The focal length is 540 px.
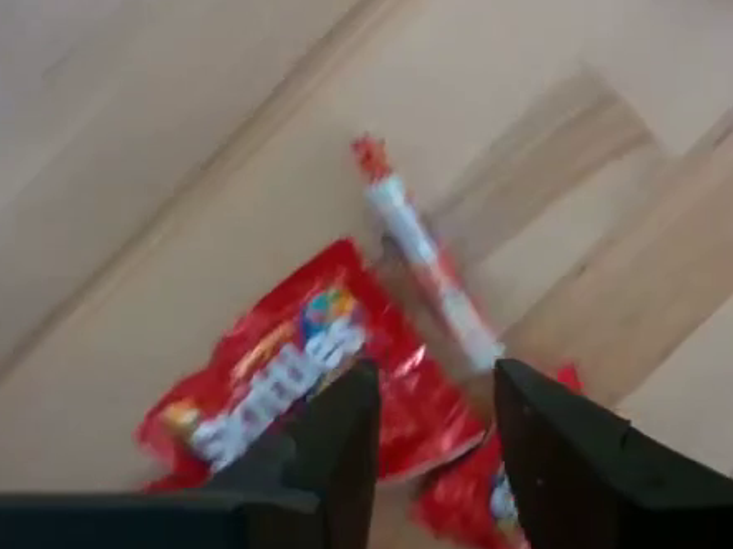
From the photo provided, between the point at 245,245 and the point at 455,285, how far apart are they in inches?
2.50

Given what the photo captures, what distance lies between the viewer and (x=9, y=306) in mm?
158

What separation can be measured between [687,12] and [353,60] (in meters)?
0.102

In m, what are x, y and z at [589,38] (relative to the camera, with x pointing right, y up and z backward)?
(0.067, 0.070, -0.158)

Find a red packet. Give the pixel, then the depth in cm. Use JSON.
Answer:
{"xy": [270, 374], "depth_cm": 15.2}

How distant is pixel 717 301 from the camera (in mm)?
164

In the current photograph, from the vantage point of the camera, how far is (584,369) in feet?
0.539

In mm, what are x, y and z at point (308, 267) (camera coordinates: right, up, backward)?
(-17, 2, -158)

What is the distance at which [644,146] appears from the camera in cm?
16.0

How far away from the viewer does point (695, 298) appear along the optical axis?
0.164 meters

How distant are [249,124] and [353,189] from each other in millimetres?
35

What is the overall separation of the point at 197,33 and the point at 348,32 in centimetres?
4.3

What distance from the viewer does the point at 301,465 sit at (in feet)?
0.209

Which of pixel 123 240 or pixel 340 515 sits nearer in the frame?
pixel 340 515

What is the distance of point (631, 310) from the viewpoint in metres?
0.163

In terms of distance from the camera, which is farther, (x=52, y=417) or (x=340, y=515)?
(x=52, y=417)

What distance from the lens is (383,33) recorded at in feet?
0.513
